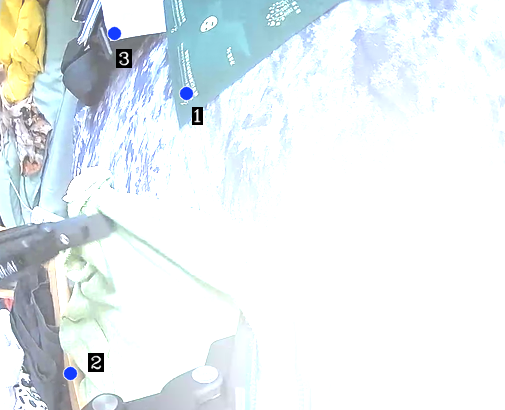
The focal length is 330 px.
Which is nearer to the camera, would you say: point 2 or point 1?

Point 1.

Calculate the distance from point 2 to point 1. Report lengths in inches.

15.2 inches.

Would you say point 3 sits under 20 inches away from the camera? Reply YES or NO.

YES.

